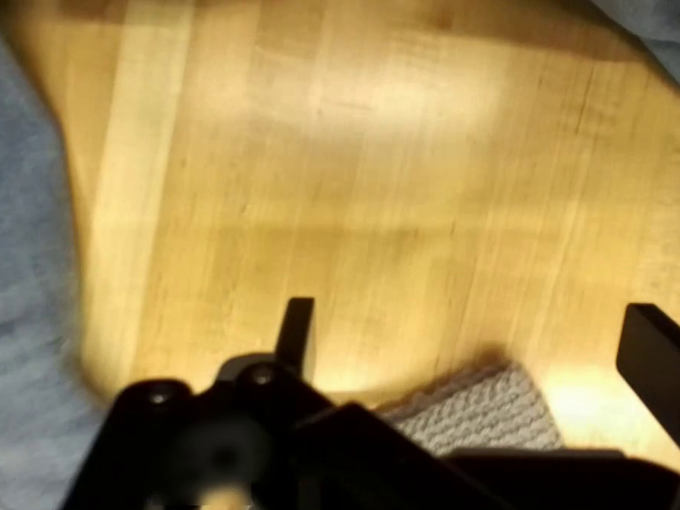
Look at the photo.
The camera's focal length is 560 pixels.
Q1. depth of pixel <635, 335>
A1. About 5.8in

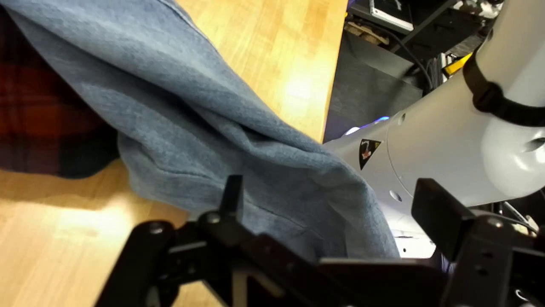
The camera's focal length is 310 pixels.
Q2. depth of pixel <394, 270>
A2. About 3.6in

